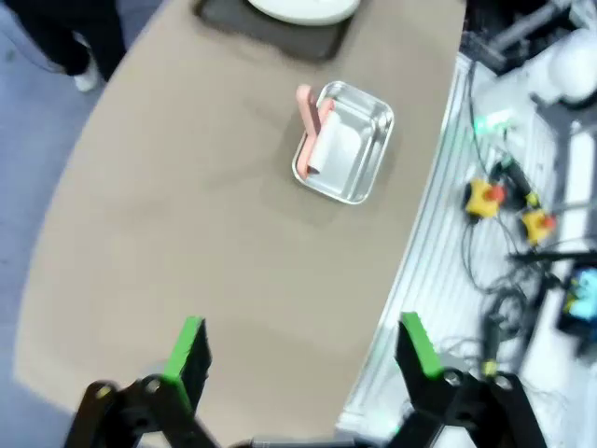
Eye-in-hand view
Are the camera and the pan at pixel [344, 142] separated by more than 80 cm?
No.
Distance of the spot at [385, 277] from the lens (centimeters)? Round it.
Around 56 cm.
Tell which is farther away: the spot at [148, 294] or the spot at [188, 349].
The spot at [148, 294].
Check whether the distance from the camera to the spot at [549, 114] exceeds 40 cm.
Yes.
